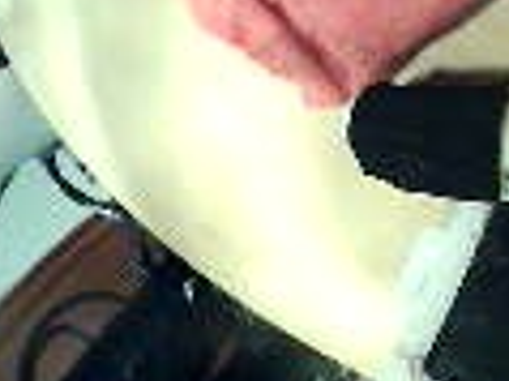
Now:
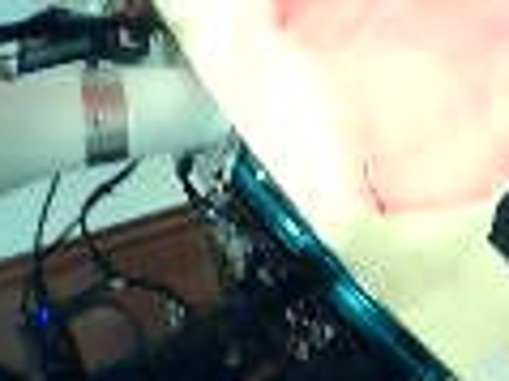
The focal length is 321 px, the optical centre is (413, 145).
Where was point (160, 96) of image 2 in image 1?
out of view
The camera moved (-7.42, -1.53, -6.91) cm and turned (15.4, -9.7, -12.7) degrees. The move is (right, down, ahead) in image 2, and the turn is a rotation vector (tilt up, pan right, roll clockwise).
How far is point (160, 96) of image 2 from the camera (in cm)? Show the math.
Same point in image 1: out of view, so can't triangulate
Depth by eye ≈ 27.0 cm
